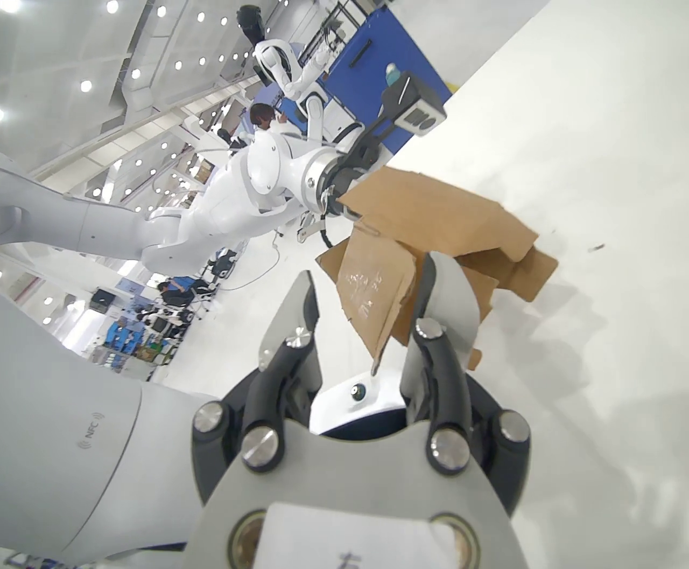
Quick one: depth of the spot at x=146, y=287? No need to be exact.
417 cm
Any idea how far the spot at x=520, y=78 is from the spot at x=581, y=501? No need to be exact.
54 cm
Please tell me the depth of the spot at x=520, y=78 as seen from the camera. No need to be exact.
40 cm
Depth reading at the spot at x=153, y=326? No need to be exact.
396 cm
